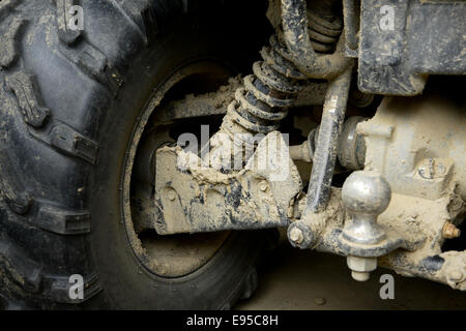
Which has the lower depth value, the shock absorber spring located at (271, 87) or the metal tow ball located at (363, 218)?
metal tow ball
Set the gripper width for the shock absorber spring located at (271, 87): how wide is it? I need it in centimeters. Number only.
6.2
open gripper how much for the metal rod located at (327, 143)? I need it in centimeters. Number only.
2.4
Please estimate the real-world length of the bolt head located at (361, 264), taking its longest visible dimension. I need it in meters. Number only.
0.031
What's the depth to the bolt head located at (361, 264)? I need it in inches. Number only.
37.0
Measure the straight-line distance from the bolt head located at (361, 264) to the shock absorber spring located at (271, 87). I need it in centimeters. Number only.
25.5
